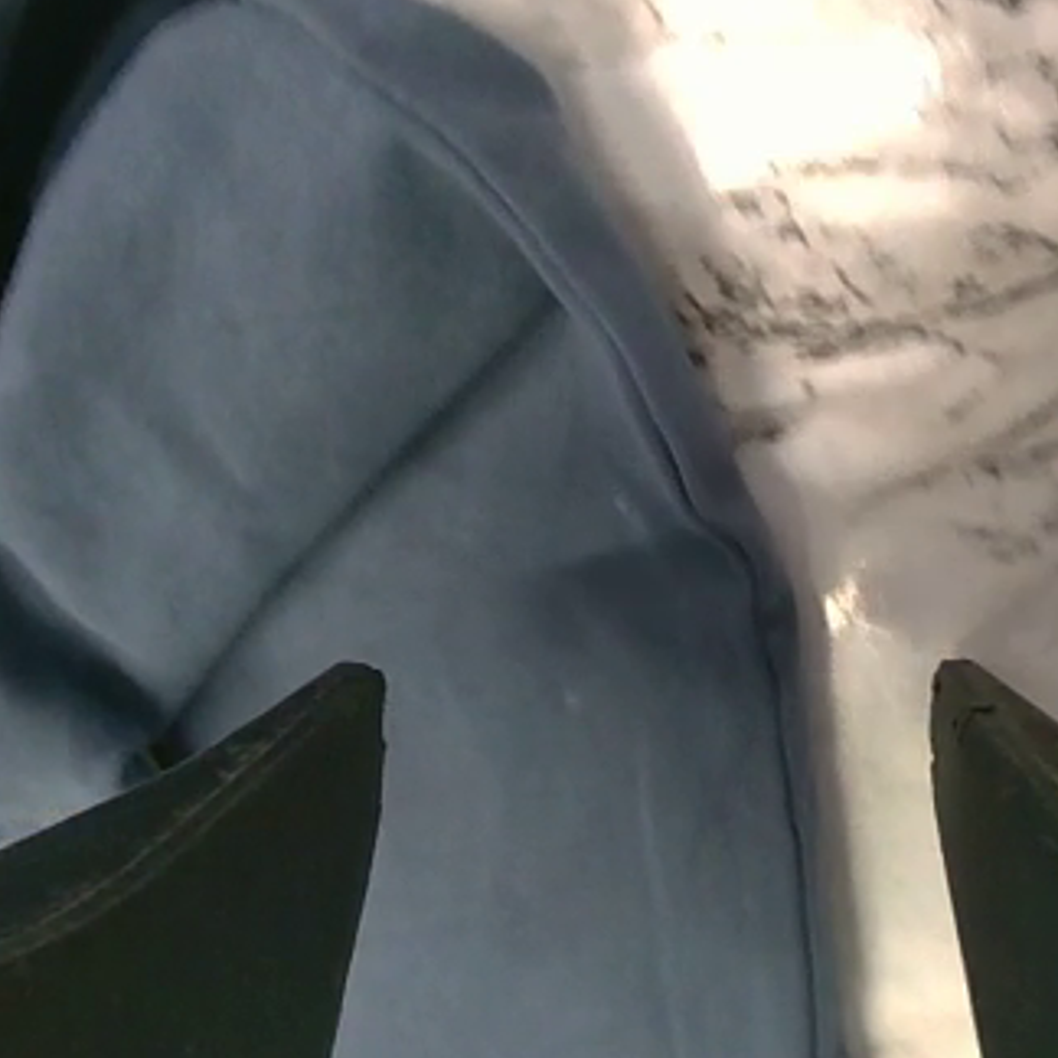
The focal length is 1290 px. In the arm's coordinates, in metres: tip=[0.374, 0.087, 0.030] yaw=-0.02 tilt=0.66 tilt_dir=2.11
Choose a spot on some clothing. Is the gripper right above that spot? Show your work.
Clothing: at (168, 351)
Spot straight below the gripper: (693, 651)
Gap right in the picture ≈ -0.052 m
Gap up in the picture ≈ 0.039 m
Picture right, in the arm's axes = (cos(yaw), sin(yaw)) = (cos(-0.02), sin(-0.02)) = (1.000, -0.020)
Picture up, in the arm's axes = (-sin(yaw), cos(yaw)) = (0.020, 1.000)
Move = gap right × picture right + gap up × picture up = -0.052 × (1.000, -0.020) + 0.039 × (0.020, 1.000) = (-0.051, 0.040) m
New position = tip + move = (0.374, 0.087) + (-0.051, 0.040) = (0.323, 0.127) m
Distance to move = √((-0.051)² + 0.040²) = 0.065 m
Lined up (within 0.02 m)? 0.065 ≥ 0.02, so no
